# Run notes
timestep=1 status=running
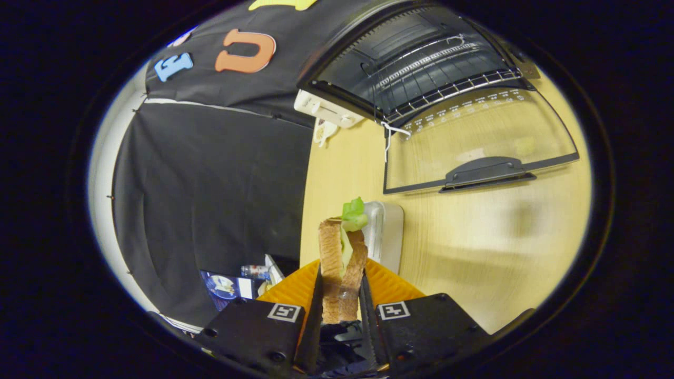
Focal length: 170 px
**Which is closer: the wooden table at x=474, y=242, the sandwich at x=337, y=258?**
the sandwich

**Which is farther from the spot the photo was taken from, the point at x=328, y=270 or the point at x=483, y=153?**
the point at x=483, y=153

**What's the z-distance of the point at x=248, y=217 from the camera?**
32.2 inches

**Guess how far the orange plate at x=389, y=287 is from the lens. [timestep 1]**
3.5 inches

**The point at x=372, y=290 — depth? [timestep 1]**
3.4 inches

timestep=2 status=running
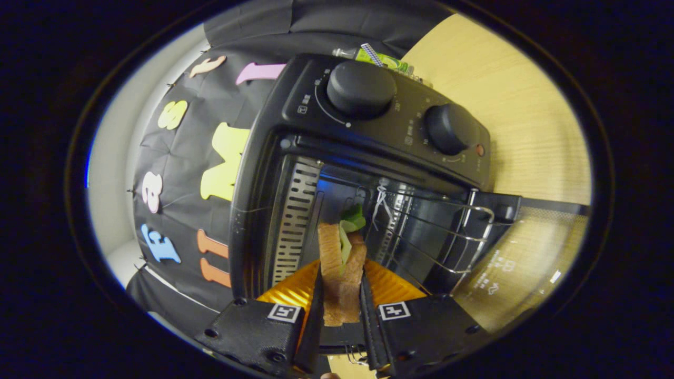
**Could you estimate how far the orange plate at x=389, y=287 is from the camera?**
3.6 inches

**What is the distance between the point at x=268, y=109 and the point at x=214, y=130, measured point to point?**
31.1 inches

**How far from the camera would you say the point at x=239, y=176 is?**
3.0 inches

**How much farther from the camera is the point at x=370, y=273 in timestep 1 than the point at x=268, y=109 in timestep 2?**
1.4 inches

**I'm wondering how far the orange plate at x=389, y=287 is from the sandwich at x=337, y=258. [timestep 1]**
1.6 inches

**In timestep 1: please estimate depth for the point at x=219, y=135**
27.8 inches

